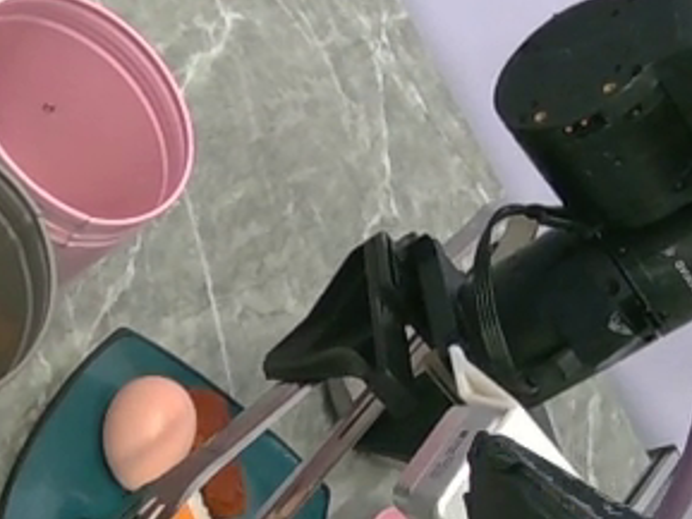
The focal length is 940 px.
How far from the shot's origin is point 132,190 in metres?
0.425

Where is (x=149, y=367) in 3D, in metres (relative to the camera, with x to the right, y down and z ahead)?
(-0.108, 0.059, 0.507)

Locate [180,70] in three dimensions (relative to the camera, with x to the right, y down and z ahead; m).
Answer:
(-0.116, -0.131, 0.656)

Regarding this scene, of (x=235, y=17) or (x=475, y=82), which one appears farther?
(x=475, y=82)

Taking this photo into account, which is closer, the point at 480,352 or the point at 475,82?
the point at 480,352

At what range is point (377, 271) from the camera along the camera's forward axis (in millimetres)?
384

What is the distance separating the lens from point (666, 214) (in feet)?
1.068

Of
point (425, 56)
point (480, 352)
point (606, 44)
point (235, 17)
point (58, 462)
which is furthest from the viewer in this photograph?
point (425, 56)

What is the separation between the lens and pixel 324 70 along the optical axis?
0.782m

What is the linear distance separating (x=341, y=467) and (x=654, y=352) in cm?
44.1

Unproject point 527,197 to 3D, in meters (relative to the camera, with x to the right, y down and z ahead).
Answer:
(0.174, -0.059, 0.944)

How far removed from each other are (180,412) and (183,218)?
16.7 cm

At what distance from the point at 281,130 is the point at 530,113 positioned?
42.4 cm

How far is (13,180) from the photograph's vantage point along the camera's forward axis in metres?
0.328

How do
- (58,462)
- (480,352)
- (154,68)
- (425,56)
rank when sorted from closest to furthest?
1. (480,352)
2. (154,68)
3. (58,462)
4. (425,56)

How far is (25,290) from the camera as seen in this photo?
1.102 ft

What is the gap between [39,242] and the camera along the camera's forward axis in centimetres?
33.0

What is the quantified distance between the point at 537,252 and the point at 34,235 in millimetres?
187

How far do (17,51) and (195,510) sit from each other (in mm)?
243

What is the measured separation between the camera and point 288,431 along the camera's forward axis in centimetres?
59.0

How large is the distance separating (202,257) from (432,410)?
0.793 ft

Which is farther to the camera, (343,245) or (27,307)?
(343,245)

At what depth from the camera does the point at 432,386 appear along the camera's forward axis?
1.278 feet
